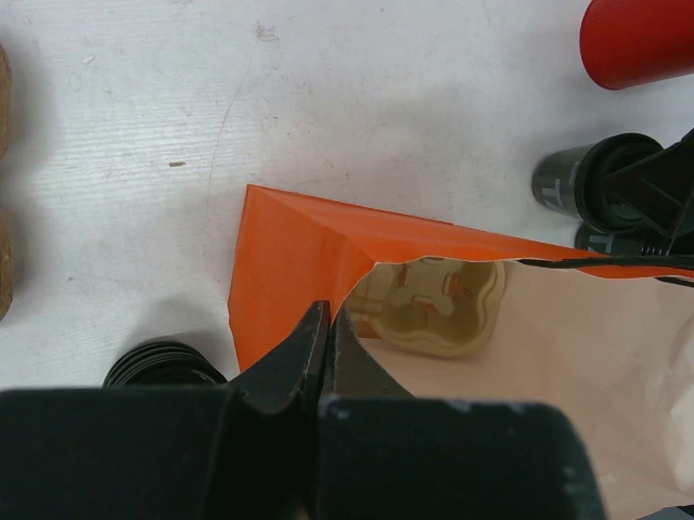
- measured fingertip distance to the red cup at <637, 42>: 0.433 m.
